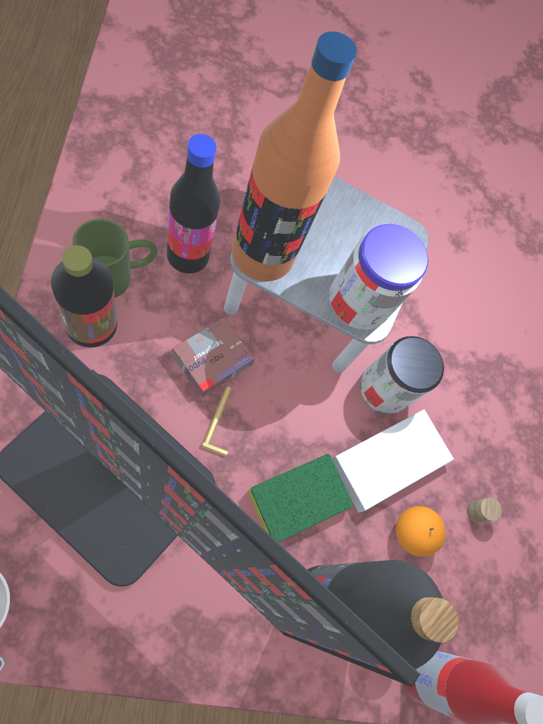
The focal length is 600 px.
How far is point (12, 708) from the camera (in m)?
1.20
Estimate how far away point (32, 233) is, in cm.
154.4
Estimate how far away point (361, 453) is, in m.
0.77
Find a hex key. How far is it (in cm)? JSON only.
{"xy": [215, 423], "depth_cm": 76.8}
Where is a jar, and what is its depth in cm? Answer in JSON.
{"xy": [378, 276], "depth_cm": 60.4}
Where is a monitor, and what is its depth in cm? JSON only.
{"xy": [163, 487], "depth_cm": 42.0}
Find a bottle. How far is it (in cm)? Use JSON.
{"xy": [473, 692], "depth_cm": 57.5}
